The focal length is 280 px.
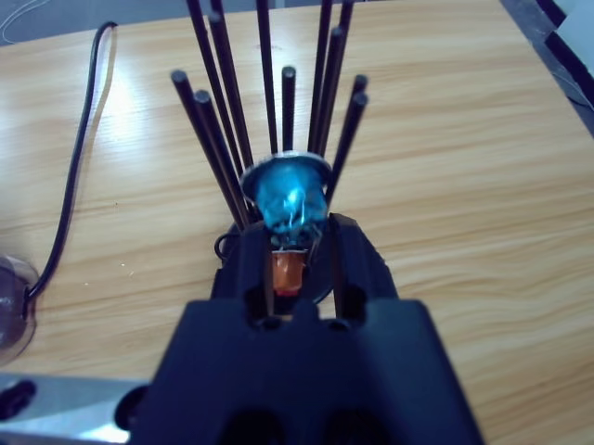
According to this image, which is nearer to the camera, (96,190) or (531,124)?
(96,190)

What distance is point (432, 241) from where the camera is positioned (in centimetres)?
26.9

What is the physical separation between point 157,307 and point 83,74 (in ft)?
1.01

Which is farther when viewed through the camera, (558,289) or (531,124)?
(531,124)

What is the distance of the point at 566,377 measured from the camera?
22.9cm

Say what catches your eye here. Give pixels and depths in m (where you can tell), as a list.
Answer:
- orange capsule (288,273): 0.184 m
- blue capsule (293,190)

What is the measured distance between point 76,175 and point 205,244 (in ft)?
0.52

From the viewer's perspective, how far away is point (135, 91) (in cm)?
32.1

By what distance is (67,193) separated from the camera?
0.27 metres

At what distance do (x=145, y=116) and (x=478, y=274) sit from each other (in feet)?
1.27

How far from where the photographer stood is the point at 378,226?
0.894ft

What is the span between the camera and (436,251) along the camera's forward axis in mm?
266

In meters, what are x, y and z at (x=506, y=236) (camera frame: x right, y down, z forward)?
(0.201, 0.001, 0.273)

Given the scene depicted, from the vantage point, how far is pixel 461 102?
332mm

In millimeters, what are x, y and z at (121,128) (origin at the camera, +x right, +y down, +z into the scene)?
(-202, -118, 302)

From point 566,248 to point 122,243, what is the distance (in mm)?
433

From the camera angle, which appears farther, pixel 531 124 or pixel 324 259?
pixel 531 124

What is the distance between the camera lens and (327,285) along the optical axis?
0.795 ft
